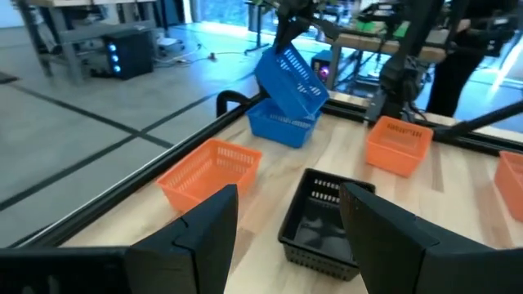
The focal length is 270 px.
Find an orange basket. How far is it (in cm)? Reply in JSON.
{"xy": [221, 163], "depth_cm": 51.8}
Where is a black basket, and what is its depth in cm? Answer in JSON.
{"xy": [311, 236], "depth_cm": 38.9}
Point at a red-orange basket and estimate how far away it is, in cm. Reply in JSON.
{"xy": [509, 171], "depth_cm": 48.6}
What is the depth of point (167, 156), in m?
0.52
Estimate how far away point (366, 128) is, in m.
0.70
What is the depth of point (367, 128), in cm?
70.3
